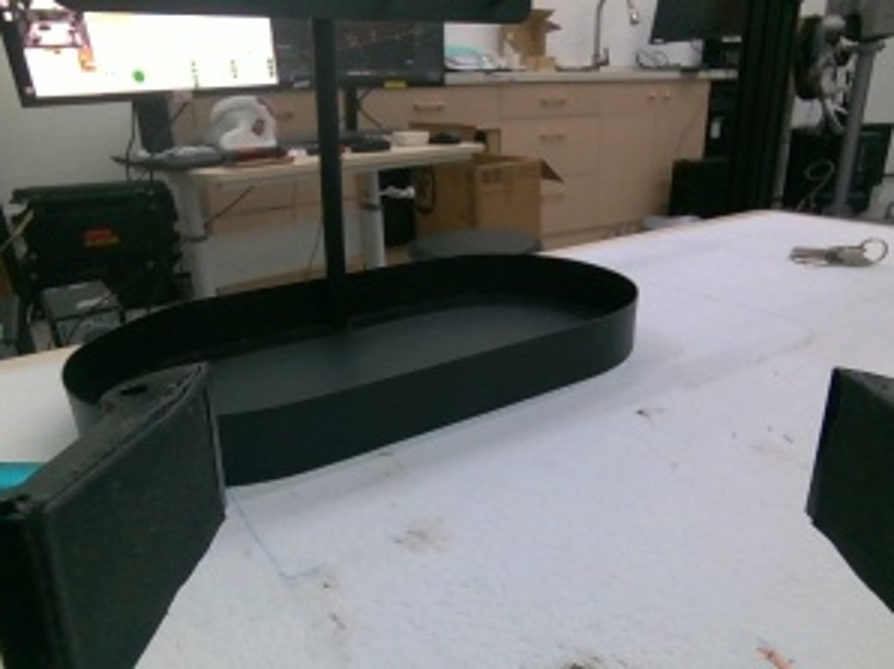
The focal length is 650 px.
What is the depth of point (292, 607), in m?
0.186
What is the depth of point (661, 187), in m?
3.327
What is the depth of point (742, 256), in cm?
54.0
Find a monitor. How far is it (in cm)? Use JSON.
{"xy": [85, 55], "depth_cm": 140.4}
